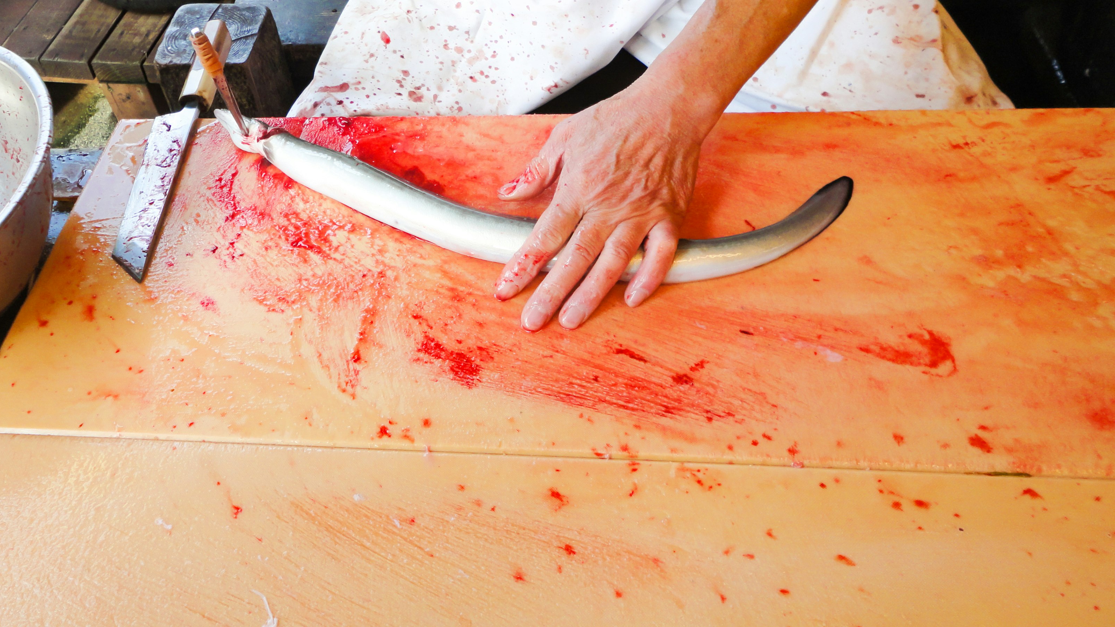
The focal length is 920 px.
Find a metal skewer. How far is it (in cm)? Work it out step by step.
Pixel: (219, 77)
Opposite edges: (195, 30), (248, 137)
Size in the image = √((248 − 195)² + (137 − 30)²) = 119 px
Physical size ≈ 10.2 cm
Depth = focal length × physical size ÷ size in the image = 920 × 10.2 ÷ 119 = 78.9 cm
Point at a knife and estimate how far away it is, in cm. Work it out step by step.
Pixel: (162, 167)
Opposite edges: (125, 271), (219, 19)
Size in the image = √((219 − 125)² + (271 − 19)²) = 269 px
Physical size ≈ 24.9 cm
Depth = focal length × physical size ÷ size in the image = 920 × 24.9 ÷ 269 = 85.2 cm
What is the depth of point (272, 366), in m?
0.72
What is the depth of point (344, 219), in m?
0.82
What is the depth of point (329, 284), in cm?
77.2
